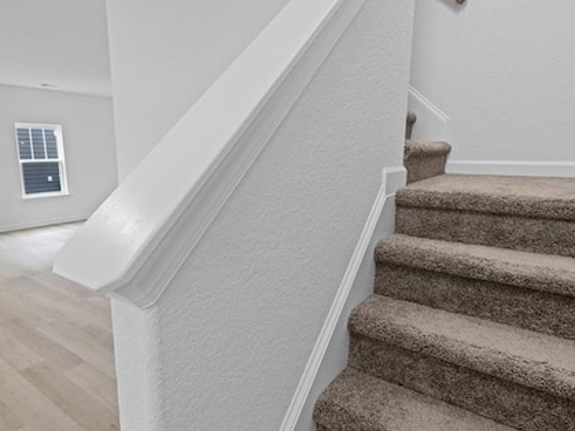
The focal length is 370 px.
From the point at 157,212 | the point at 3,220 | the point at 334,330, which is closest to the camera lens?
the point at 157,212

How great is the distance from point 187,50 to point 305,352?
5.92 feet

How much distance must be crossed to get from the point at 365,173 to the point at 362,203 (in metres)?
0.09

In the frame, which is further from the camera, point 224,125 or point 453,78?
point 453,78

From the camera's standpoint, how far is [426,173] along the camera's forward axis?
1.81m

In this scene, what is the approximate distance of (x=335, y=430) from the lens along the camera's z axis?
0.97m

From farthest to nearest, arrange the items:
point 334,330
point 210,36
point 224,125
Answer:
point 210,36, point 334,330, point 224,125

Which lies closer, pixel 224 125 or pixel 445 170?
pixel 224 125

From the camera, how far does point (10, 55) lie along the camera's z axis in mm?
3785

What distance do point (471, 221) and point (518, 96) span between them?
3.79ft

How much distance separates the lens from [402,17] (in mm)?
1286

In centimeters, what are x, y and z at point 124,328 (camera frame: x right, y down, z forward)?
(-27, 19, 59)

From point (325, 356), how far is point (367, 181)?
538mm

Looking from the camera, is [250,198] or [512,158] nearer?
[250,198]

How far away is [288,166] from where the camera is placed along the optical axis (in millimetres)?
828

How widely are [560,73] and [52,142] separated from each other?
7063 mm

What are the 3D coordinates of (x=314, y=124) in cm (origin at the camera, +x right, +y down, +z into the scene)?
(6, -22, 90)

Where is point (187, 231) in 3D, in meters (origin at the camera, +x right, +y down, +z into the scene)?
(-0.16, 0.03, 0.58)

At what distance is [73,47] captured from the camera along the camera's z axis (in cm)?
365

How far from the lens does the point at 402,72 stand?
134cm

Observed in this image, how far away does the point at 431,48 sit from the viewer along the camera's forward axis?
7.30 feet

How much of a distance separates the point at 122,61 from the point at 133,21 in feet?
0.82

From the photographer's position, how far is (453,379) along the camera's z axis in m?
0.99
